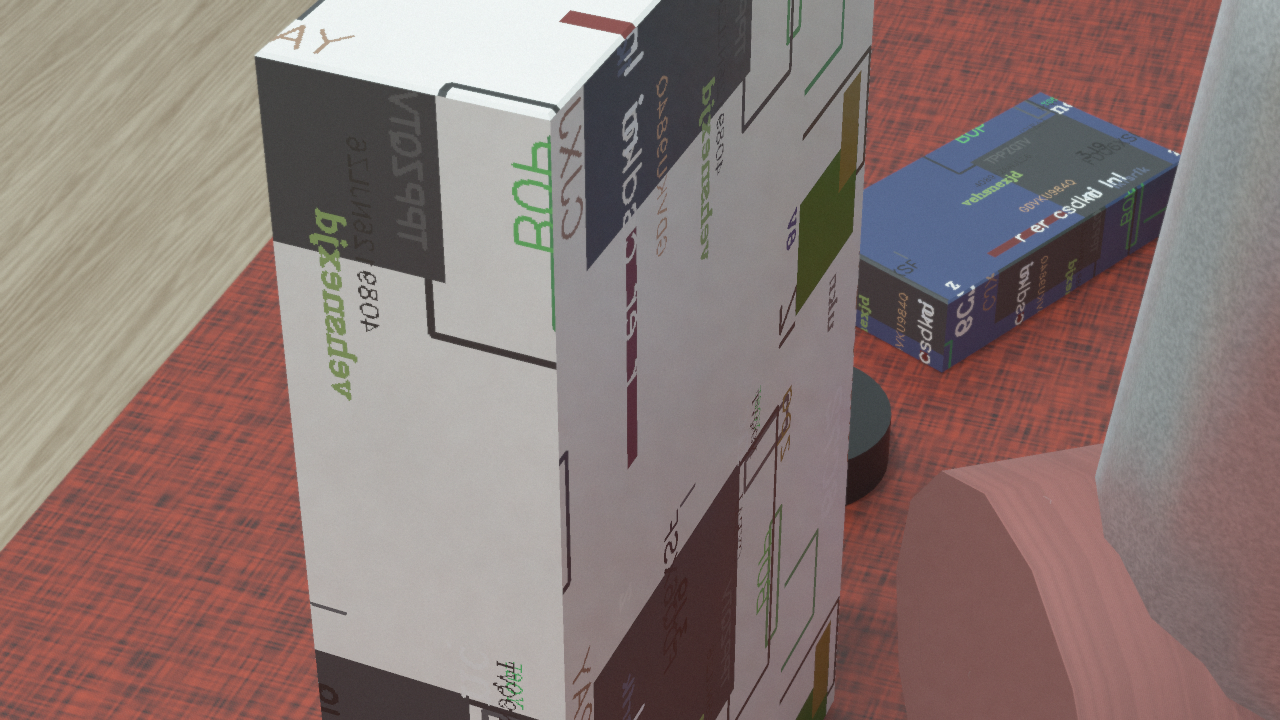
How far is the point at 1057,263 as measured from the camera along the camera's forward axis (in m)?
0.909

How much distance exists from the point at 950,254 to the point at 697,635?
0.322 metres

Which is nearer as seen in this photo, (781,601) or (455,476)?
(455,476)

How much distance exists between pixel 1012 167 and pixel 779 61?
1.304ft

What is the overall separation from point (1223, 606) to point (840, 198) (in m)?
0.227

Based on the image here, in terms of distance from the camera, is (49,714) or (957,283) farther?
(957,283)

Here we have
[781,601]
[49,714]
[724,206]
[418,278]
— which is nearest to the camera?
[418,278]

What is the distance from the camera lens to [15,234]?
253.7 centimetres

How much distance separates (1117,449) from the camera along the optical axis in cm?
44.0

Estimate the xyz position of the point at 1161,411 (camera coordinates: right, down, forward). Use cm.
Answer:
(8.5, 0.8, 41.5)

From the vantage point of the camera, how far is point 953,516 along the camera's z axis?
0.475 m

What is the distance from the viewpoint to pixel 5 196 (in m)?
2.596

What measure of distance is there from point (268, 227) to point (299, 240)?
82.30 inches

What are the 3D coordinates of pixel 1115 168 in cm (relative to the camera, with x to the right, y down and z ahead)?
(17.6, -7.1, 93.8)

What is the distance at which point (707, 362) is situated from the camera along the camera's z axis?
1.833 feet

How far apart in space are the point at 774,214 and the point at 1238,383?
0.201 meters

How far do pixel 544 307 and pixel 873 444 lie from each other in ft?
1.205

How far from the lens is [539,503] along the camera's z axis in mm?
495

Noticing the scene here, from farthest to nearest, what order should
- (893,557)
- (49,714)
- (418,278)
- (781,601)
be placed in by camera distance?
1. (893,557)
2. (49,714)
3. (781,601)
4. (418,278)

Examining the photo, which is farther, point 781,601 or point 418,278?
point 781,601

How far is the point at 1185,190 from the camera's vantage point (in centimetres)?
39.9

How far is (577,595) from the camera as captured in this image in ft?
1.687

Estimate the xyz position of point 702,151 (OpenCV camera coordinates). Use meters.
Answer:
(0.013, -0.043, 0.522)
